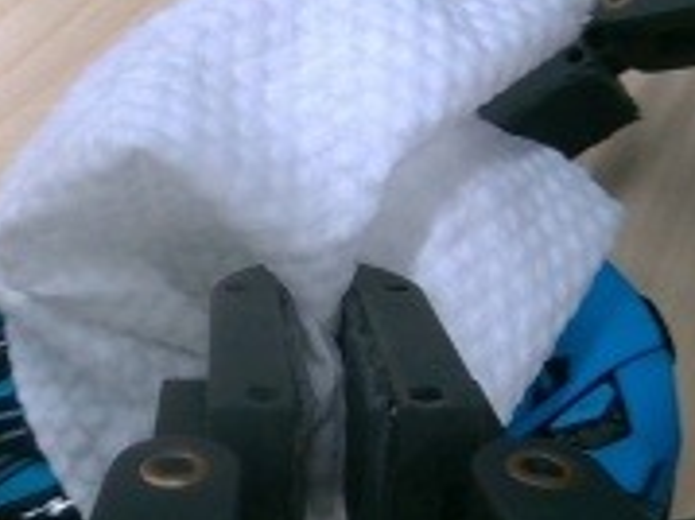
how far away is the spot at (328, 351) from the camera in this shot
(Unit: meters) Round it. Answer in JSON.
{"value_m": 0.09}
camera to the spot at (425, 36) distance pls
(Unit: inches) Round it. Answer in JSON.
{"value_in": 4}
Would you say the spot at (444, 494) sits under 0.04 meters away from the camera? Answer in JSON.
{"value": false}
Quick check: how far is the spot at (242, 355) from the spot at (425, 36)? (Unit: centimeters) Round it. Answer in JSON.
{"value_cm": 4}
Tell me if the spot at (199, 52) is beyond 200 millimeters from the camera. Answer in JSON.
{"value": false}
